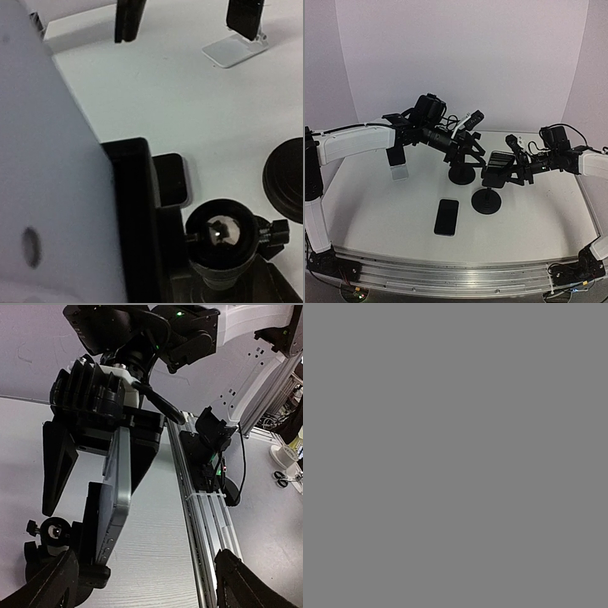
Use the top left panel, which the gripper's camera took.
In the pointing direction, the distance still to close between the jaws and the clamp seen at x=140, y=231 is 5 mm.
